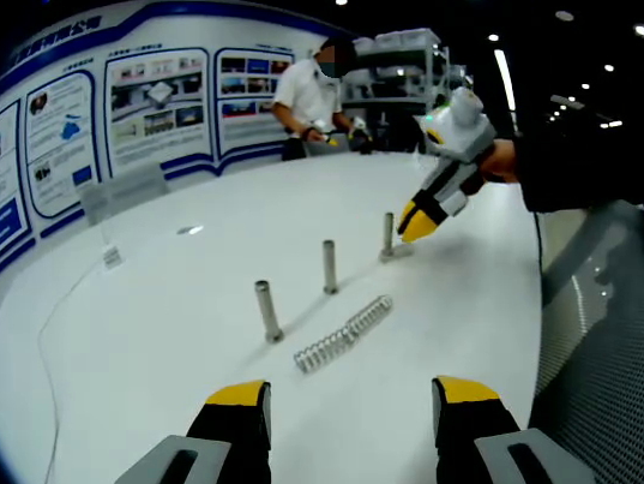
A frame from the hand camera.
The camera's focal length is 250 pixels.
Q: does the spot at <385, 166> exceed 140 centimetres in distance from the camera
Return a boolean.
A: false
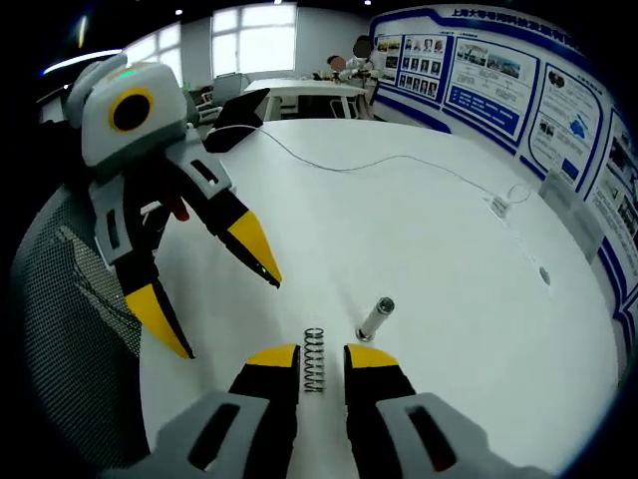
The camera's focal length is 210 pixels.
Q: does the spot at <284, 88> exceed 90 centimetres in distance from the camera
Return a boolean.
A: true
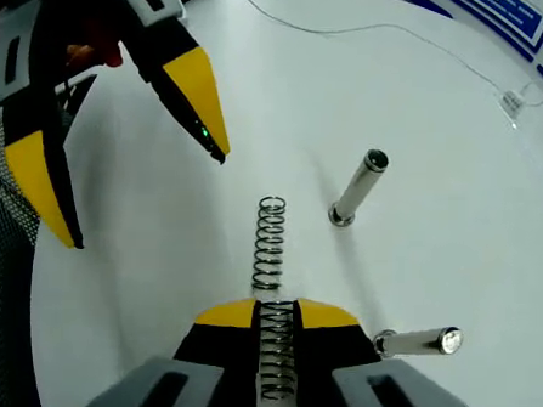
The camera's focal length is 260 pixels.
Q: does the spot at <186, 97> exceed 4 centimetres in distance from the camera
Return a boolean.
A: true
